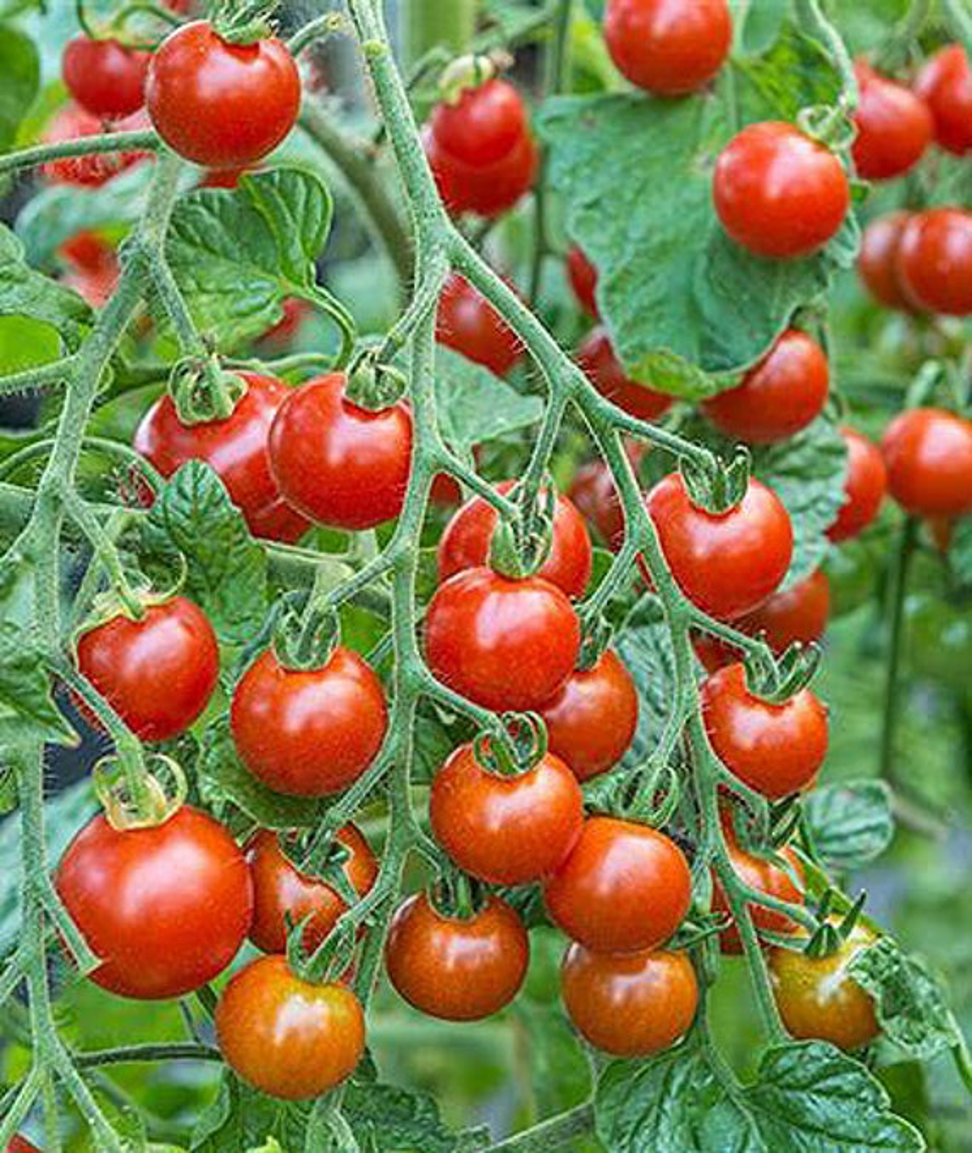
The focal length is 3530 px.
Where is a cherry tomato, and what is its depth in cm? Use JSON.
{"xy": [157, 903], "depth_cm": 56.8}
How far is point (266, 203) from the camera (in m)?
0.678
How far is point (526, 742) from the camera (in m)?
0.586
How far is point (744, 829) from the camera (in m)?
0.620
